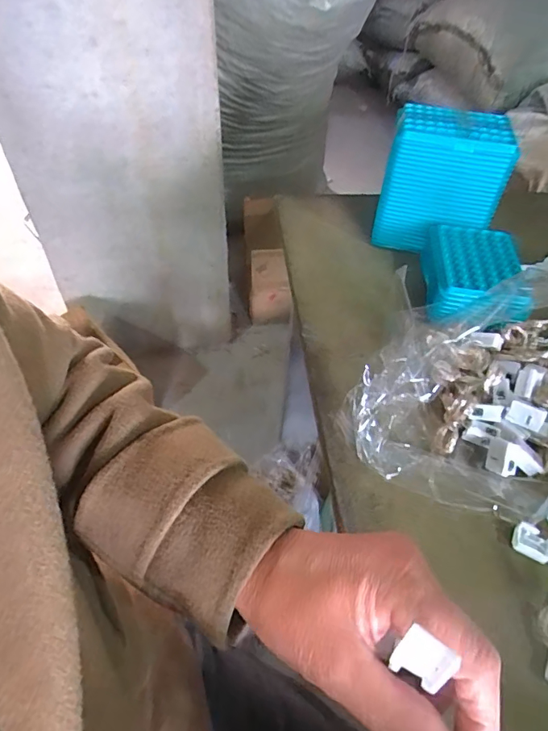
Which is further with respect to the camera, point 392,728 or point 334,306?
point 334,306

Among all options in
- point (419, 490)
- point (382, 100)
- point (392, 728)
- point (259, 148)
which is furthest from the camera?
point (382, 100)

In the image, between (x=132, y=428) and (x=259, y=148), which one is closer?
(x=132, y=428)

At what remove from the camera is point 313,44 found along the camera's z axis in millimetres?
988

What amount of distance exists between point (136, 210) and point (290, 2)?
0.505m

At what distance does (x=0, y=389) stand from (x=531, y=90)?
198.0cm

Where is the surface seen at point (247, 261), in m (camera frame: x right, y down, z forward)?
(-0.092, -0.357, 1.543)

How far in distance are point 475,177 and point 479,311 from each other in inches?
6.16

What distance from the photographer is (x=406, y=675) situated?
0.184 m

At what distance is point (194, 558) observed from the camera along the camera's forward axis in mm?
223

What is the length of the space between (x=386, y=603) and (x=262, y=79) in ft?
3.969

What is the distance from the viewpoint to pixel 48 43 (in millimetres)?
733

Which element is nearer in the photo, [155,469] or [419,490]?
[155,469]

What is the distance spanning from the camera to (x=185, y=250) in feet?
3.638

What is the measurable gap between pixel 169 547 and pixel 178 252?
0.968m

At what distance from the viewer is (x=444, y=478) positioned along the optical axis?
14.15 inches

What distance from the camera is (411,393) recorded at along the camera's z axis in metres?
0.363

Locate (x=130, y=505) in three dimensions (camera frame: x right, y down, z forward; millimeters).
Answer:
(-76, 74, 239)

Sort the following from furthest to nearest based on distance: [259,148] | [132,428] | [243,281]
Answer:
[243,281] → [259,148] → [132,428]

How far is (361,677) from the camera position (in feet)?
0.597

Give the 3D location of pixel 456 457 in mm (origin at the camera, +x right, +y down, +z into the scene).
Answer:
(150, 76, 370)

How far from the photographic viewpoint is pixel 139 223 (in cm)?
102.6

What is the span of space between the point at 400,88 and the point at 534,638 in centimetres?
228.9
